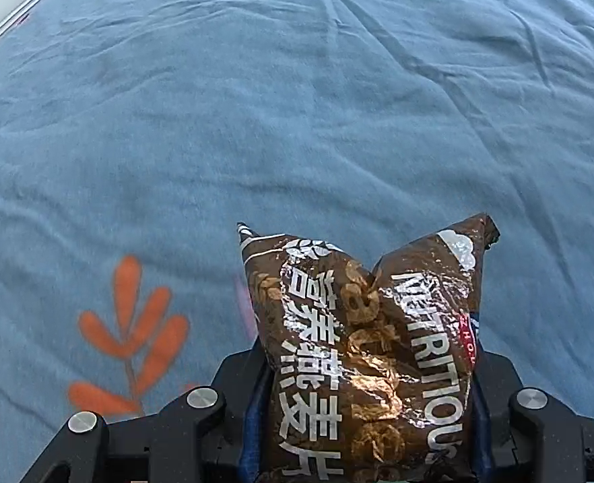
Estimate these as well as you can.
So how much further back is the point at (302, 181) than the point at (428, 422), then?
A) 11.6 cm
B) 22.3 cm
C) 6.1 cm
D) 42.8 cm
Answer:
A
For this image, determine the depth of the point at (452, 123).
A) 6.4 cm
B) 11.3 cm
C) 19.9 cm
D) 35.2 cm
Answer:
C
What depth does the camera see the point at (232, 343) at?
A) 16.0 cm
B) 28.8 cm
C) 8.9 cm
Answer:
A
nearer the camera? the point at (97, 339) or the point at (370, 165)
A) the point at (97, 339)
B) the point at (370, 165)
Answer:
A
